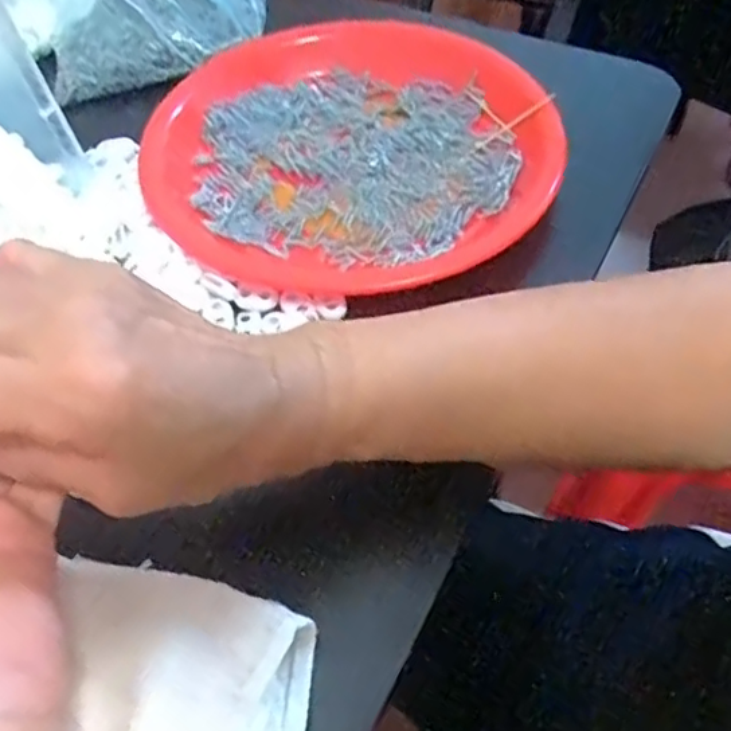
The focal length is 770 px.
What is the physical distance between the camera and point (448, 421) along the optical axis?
285mm

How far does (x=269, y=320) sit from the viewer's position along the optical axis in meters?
0.374

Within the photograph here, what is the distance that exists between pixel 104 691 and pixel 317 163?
29.5 cm

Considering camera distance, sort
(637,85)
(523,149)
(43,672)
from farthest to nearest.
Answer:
1. (637,85)
2. (523,149)
3. (43,672)

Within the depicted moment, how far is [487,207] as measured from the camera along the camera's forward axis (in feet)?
1.362

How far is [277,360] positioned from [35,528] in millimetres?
98

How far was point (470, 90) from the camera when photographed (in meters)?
0.468

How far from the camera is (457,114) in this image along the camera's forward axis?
46.1 cm

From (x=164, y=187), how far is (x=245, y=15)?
174 mm

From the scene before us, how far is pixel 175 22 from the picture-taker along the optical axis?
1.643 ft

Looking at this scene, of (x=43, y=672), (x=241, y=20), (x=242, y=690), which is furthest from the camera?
(x=241, y=20)

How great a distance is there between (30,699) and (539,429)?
0.192 metres

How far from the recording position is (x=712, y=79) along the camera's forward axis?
941 millimetres

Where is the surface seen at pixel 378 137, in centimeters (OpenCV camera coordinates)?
(0.7, -13.4, 45.2)

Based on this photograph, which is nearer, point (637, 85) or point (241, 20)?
point (241, 20)

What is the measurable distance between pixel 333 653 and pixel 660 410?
0.154 m

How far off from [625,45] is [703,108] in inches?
5.97

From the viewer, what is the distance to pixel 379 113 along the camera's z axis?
468 mm

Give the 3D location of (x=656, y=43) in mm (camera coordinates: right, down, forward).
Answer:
(338, -373, 892)

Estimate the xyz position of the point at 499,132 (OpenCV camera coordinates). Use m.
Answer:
(0.078, -0.136, 0.447)

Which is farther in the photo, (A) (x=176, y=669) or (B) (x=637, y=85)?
(B) (x=637, y=85)

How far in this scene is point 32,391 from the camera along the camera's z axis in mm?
208

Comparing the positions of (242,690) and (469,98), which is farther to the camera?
(469,98)
